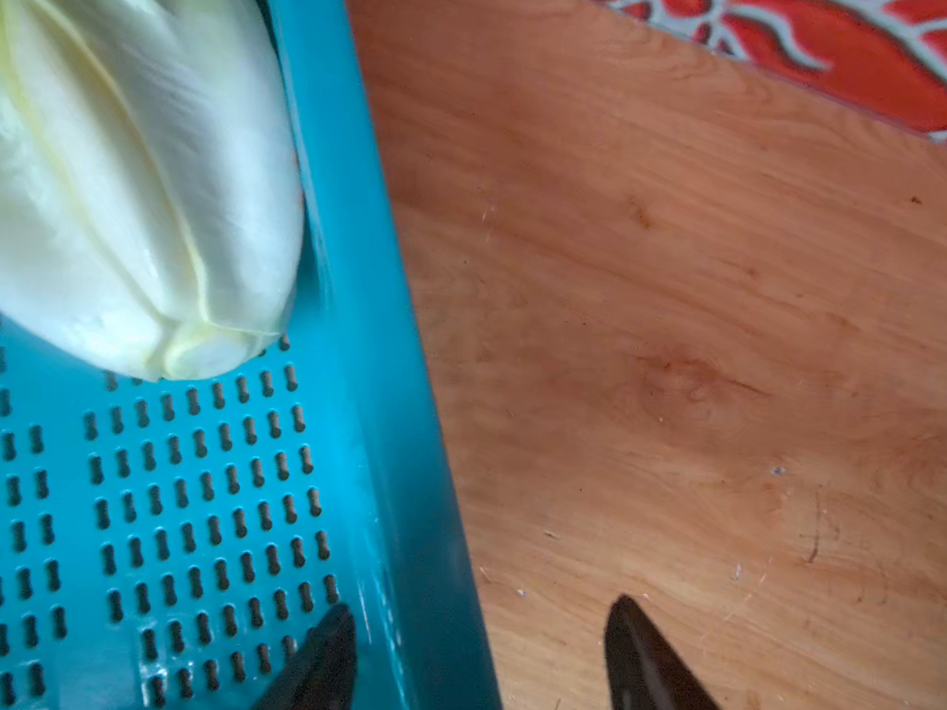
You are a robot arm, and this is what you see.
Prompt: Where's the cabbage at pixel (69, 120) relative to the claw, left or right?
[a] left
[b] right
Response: a

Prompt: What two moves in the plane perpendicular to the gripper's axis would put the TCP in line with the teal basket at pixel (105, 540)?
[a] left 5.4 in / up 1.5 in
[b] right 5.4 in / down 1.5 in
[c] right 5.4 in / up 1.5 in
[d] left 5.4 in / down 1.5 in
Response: d

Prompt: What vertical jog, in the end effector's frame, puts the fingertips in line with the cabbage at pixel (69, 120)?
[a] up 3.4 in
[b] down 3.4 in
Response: a

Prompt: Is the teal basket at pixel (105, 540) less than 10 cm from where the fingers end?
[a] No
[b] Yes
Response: a

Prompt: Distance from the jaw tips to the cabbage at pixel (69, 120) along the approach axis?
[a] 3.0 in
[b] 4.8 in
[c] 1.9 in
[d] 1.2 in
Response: c

